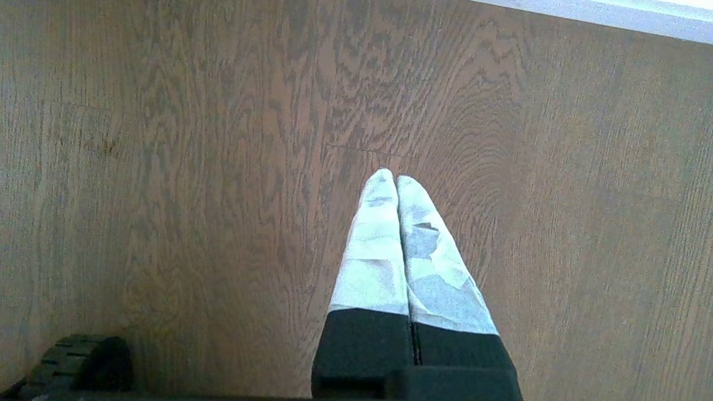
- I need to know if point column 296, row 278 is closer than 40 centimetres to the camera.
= No.
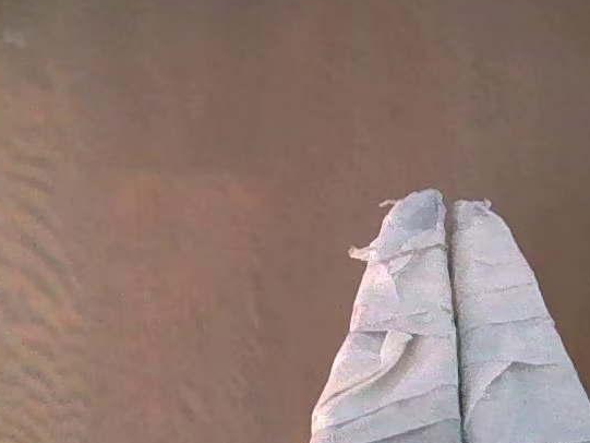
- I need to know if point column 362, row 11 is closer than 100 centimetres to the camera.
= Yes.
